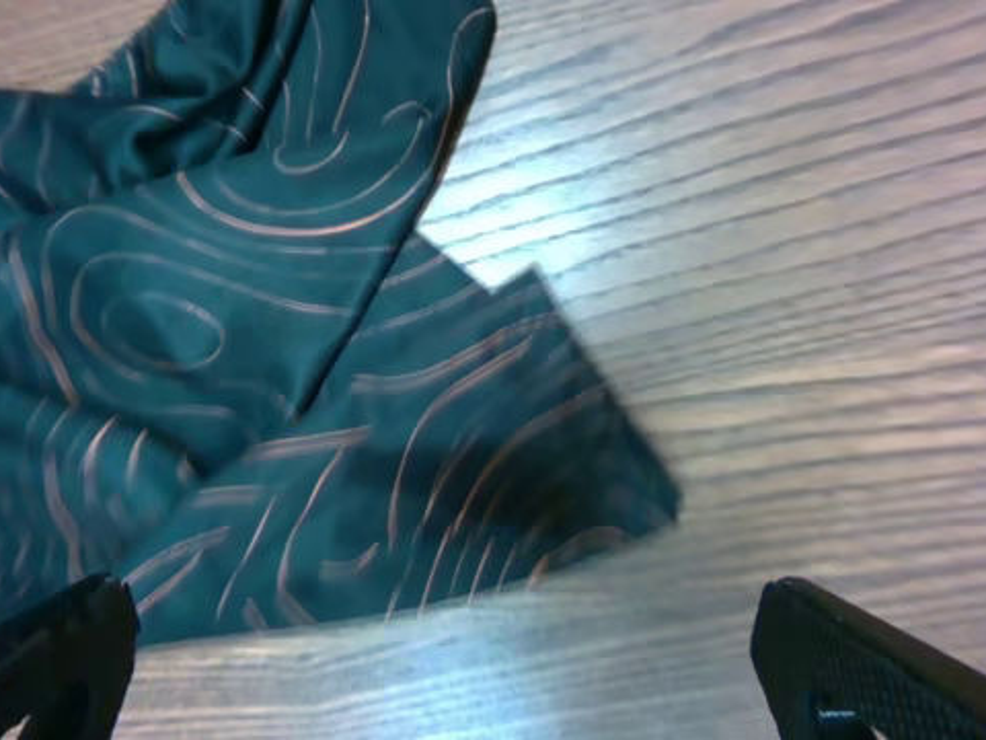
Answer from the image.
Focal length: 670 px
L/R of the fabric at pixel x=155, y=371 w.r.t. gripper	left
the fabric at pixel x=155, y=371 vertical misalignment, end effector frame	3 cm down
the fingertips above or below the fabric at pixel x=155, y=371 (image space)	below
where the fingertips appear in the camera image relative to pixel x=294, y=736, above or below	above
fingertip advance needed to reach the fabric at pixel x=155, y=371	15 cm
